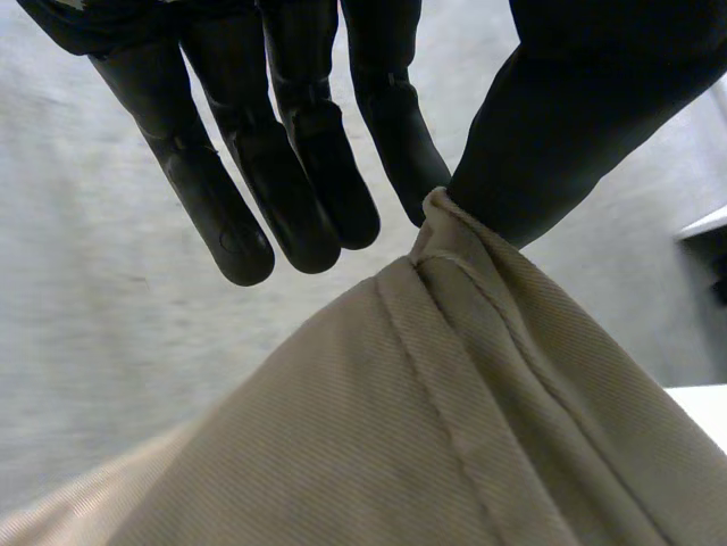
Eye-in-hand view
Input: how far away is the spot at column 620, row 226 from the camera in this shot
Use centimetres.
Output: about 126.2 cm
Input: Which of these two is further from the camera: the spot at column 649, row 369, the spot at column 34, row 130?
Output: the spot at column 649, row 369
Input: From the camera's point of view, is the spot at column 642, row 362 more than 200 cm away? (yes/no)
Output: no
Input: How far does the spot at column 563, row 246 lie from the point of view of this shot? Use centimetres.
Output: about 109.4 cm
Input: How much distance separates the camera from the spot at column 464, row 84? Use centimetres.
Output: about 104.5 cm
